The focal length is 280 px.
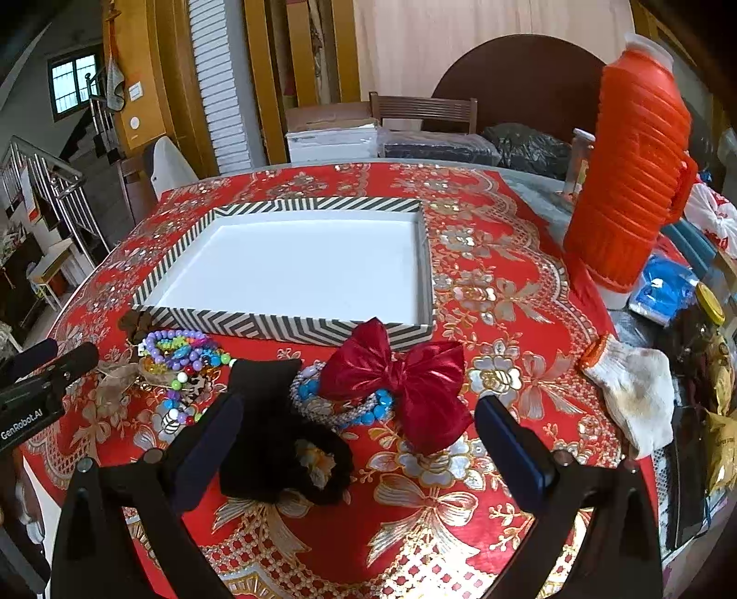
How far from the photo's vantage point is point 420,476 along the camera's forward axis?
0.162 m

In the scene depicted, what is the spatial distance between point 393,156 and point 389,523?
0.754 meters

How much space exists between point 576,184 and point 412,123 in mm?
868

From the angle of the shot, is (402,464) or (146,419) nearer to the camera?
(402,464)

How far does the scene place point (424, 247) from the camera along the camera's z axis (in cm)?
29.4

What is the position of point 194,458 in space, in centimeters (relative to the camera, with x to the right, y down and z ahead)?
(-4.8, 4.2, 6.5)

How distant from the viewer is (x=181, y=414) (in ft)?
0.623

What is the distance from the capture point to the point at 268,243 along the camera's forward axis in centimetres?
36.3

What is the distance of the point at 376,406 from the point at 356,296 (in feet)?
0.404

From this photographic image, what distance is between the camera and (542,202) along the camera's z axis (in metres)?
0.455

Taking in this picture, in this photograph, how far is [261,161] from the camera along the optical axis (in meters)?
1.176

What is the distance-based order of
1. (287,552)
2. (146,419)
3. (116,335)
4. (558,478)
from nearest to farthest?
(558,478) → (287,552) → (146,419) → (116,335)

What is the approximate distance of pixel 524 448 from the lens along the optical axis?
0.221 feet

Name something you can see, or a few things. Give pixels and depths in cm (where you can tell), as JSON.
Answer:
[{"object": "striped tray", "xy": [276, 325], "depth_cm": 22.6}, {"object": "blue-beaded bracelet", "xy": [343, 408]}, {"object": "red satin bow", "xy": [406, 375], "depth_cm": 18.6}, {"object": "white glove", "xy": [637, 399]}, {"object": "orange thermos", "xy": [631, 170]}]

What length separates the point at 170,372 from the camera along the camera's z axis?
0.202 m

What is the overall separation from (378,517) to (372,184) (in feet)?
1.680

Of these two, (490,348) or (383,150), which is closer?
(490,348)

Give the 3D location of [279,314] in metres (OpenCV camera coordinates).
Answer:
(-0.076, -0.001, 0.272)
